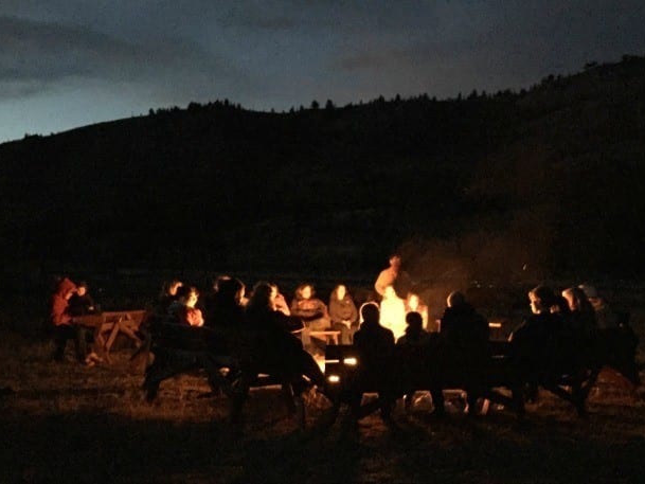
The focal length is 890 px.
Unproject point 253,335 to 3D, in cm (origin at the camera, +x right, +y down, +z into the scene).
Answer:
(-61, 82, 784)

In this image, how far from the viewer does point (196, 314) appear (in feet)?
33.9

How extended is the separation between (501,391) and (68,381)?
15.8 feet

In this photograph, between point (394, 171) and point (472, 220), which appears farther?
point (394, 171)

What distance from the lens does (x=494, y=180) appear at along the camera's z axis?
39105 mm

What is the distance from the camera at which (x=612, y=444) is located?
7.00 metres

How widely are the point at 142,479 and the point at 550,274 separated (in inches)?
800

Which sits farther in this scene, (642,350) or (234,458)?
(642,350)

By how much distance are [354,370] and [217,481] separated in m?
1.88

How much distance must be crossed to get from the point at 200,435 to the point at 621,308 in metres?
12.8

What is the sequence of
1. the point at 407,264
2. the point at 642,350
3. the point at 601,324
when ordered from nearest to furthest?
the point at 601,324, the point at 642,350, the point at 407,264

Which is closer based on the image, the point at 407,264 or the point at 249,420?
the point at 249,420

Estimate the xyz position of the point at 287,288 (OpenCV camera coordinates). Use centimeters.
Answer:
(-82, 110, 2096)

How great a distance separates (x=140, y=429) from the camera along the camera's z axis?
7600 millimetres

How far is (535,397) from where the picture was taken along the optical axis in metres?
8.40

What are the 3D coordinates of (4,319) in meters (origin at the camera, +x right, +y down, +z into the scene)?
(-5.83, 1.42, 16.41)

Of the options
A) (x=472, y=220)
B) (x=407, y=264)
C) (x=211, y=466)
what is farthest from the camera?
(x=472, y=220)

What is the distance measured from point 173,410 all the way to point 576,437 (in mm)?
3688

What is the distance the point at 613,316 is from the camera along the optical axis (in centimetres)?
971

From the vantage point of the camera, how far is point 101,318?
11.5m

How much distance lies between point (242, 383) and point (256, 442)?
2.57 feet

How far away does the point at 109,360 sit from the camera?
11500 mm

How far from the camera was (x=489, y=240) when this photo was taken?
29798 mm
